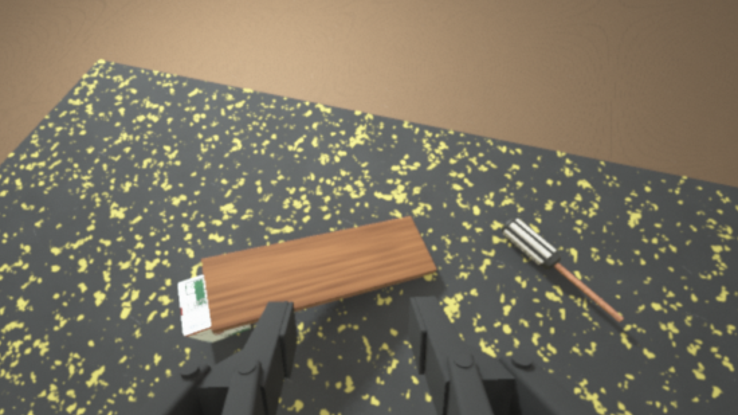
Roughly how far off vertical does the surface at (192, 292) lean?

90°

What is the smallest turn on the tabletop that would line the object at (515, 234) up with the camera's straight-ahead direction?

40°

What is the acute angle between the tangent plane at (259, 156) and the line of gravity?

90°

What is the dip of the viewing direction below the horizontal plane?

60°

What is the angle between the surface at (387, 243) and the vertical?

75°

